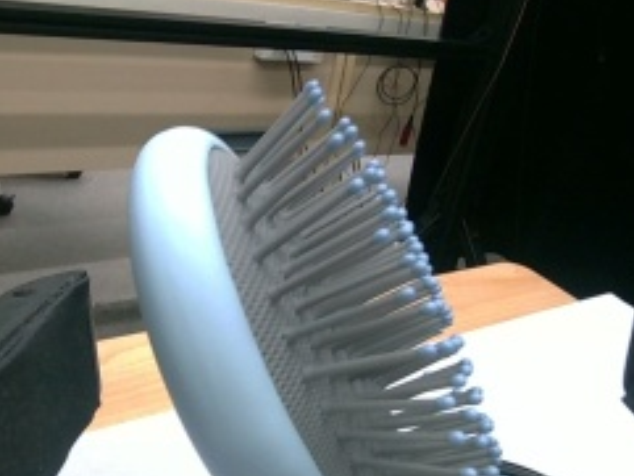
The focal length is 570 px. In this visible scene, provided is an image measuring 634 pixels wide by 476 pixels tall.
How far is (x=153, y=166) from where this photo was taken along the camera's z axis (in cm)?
7.9

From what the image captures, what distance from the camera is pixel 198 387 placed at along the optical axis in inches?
2.62

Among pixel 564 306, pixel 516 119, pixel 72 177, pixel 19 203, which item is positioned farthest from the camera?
pixel 72 177

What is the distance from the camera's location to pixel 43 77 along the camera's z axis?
3.777 ft

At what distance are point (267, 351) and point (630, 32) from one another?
1440mm

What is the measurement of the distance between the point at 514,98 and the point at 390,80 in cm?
37.4

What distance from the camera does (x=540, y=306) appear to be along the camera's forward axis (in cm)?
50.8

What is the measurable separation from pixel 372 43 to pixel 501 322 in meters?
0.828

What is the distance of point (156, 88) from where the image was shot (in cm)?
127.8

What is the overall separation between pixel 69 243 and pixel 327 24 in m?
0.921

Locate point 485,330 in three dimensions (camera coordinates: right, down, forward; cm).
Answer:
(12.7, 7.0, 43.2)

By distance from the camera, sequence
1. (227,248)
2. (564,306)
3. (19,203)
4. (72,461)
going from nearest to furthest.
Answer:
(227,248) → (72,461) → (564,306) → (19,203)

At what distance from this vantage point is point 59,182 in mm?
1912

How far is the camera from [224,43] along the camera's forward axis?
0.967 metres

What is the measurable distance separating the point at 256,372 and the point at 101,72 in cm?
127.1

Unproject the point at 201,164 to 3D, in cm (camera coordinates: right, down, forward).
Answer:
(-1.4, -0.9, 7.1)

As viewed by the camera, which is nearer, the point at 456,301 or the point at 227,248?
the point at 227,248

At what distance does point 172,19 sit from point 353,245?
93.8cm

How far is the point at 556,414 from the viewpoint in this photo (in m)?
0.360

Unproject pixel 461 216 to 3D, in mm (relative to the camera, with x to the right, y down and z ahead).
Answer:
(363, -52, 1448)

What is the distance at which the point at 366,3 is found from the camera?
4.670 ft

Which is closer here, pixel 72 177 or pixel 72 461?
pixel 72 461

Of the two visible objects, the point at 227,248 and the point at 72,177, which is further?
the point at 72,177
